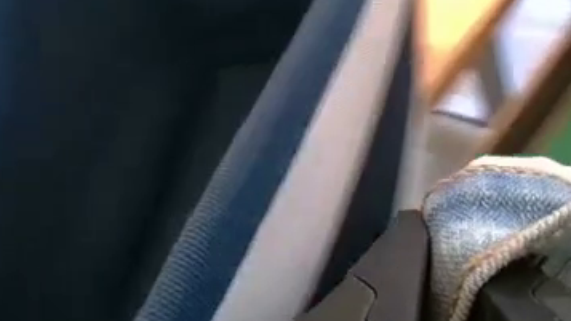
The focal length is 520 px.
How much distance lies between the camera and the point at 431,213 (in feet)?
0.321

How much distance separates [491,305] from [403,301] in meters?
0.012

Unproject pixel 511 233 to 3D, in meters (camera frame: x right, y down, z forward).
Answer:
(0.039, 0.013, 0.085)

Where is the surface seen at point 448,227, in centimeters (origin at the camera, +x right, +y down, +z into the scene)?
(3.0, 1.2, 9.2)

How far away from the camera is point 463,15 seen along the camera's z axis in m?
0.394

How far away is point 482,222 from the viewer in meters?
0.089

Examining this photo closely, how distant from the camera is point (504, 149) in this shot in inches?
12.75

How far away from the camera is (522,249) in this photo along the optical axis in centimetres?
8.0

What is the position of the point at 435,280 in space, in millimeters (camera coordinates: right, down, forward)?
(26, 21, 87)

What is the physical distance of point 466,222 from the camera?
0.295 ft

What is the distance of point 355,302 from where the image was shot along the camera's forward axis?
68 millimetres

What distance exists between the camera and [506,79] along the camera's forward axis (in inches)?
13.95

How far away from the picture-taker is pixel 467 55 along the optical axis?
382mm
